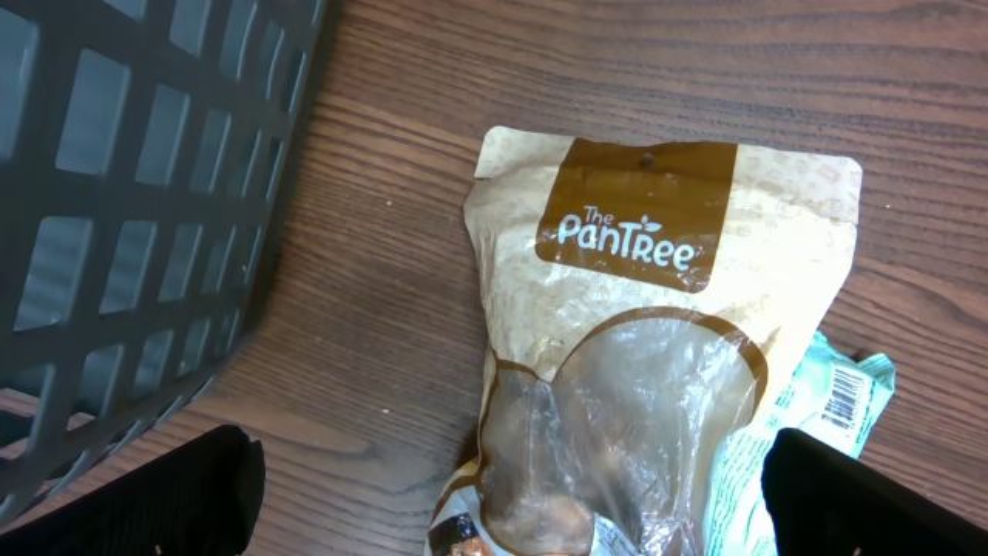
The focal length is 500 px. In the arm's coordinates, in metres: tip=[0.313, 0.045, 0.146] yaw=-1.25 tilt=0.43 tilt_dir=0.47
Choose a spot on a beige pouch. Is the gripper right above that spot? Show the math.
Beige pouch: at (667, 249)
Spot straight below the gripper: (511, 354)
Error right in the picture ≈ 0.060 m
Error up in the picture ≈ 0.043 m
Picture right, in the arm's axes = (cos(yaw), sin(yaw)) = (cos(-1.25), sin(-1.25)) = (0.315, -0.949)
Picture up, in the arm's axes = (-sin(yaw), cos(yaw)) = (0.949, 0.315)
Move = error right × picture right + error up × picture up = 0.060 × (0.315, -0.949) + 0.043 × (0.949, 0.315) = (0.060, -0.043) m
Target = tip + move = (0.313, 0.045) + (0.060, -0.043) = (0.373, 0.002) m
Distance to move = √(0.060² + (-0.043)²) = 0.074 m
Lined up (within 0.02 m)? 0.074 ≥ 0.02, so no
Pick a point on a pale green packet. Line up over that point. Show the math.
Pale green packet: at (831, 400)
Spot straight below the gripper: (511, 354)
Error right in the picture ≈ 0.139 m
Error up in the picture ≈ -0.021 m
Picture right, in the arm's axes = (cos(yaw), sin(yaw)) = (cos(-1.25), sin(-1.25)) = (0.315, -0.949)
Picture up, in the arm's axes = (-sin(yaw), cos(yaw)) = (0.949, 0.315)
Move = error right × picture right + error up × picture up = 0.139 × (0.315, -0.949) + (-0.021) × (0.949, 0.315) = (0.024, -0.139) m
Target = tip + move = (0.313, 0.045) + (0.024, -0.139) = (0.337, -0.094) m
Distance to move = √(0.024² + (-0.139)²) = 0.141 m
Lined up already (within 0.02 m)? 0.141 ≥ 0.02, so no
